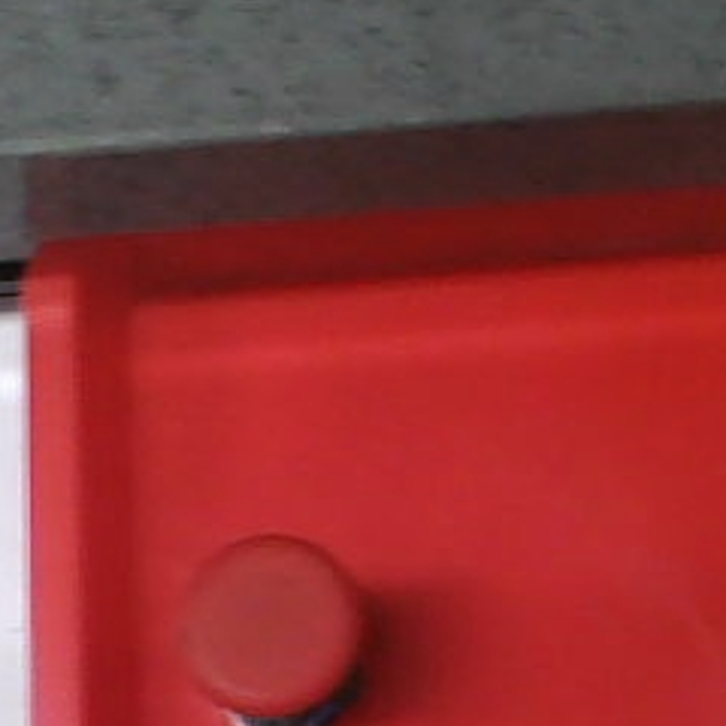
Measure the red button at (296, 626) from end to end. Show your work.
True size ≈ 3.7 cm
Endpoints: (183, 626), (364, 626)
Apparent size = 364 - 183 = 181 px
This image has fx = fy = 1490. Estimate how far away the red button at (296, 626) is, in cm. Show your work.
Distance from the camera = focal length × true size / apparent size = 1490 × 3.7 / 181 = 30.5 cm
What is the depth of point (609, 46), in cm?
31.8
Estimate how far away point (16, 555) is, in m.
0.391
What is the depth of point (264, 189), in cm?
33.4
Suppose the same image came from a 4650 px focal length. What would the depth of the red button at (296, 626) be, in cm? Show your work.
Distance from the camera = focal length × true size / apparent size = 4650 × 3.7 / 181 = 95.1 cm
